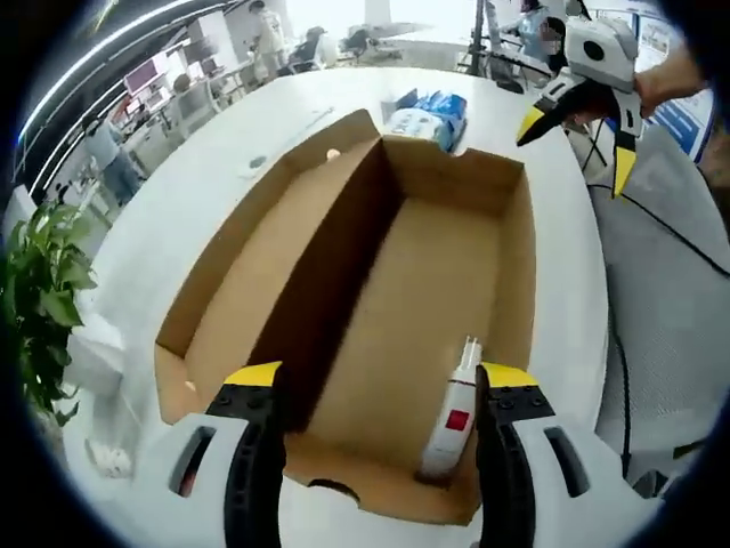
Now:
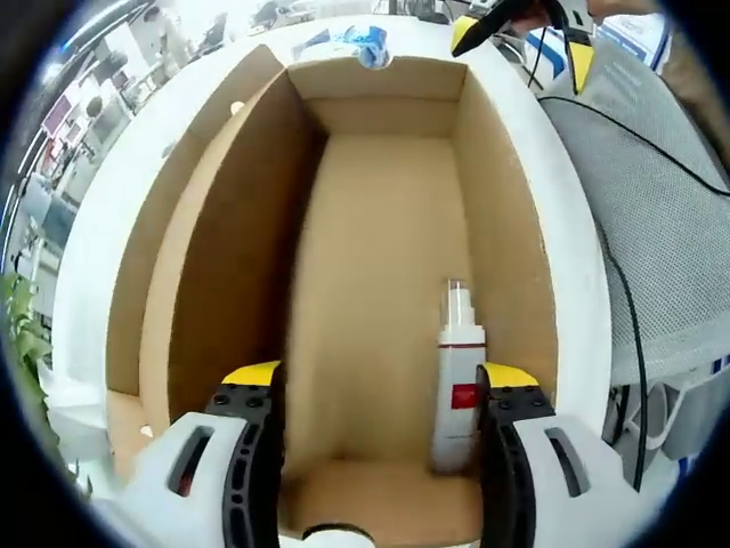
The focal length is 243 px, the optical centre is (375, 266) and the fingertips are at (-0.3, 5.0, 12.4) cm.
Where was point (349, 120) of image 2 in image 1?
[424, 187]
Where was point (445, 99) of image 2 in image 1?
[502, 186]
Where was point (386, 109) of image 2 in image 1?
[454, 186]
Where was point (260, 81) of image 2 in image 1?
[356, 139]
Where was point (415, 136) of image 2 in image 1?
[473, 211]
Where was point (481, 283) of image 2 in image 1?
[492, 342]
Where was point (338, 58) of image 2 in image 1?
[424, 140]
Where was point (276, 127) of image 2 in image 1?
[366, 185]
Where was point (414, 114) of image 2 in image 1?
[475, 195]
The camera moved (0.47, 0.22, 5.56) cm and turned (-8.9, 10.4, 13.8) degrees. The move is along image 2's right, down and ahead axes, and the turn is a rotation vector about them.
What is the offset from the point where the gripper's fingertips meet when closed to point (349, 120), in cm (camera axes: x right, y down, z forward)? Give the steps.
In image 1: (424, 187)
Lens distortion: too large to triangulate
Depth ~ 19.4 cm
Right of the camera ~ -2.3 cm
Down from the camera ~ -13.4 cm
From the fingertips = (right, down, depth) - fingertips = (-2.3, -13.4, 19.4) - (-0.3, 5.0, 12.4) = (-2.0, -18.4, 7.0) cm
Between the fingers? no
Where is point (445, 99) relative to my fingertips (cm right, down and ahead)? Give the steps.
In image 1: (502, 186)
Lens distortion: too large to triangulate
Depth ~ 16.5 cm
Right of the camera ~ 6.0 cm
Down from the camera ~ -14.1 cm
From the fingertips = (right, down, depth) - fingertips = (6.0, -14.1, 16.5) - (-0.3, 5.0, 12.4) = (6.3, -19.1, 4.1) cm
Between the fingers? no
